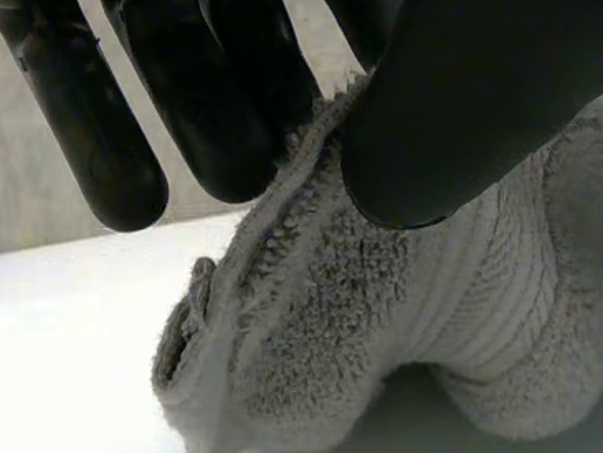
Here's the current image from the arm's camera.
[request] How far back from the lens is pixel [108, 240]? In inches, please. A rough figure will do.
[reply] 27 in
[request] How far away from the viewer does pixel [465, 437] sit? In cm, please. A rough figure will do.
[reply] 29 cm
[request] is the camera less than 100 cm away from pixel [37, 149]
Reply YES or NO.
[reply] YES
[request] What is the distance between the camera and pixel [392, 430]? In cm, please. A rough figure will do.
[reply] 31 cm
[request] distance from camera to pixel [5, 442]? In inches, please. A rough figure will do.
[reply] 14 in
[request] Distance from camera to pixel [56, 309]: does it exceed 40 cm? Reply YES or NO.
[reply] YES
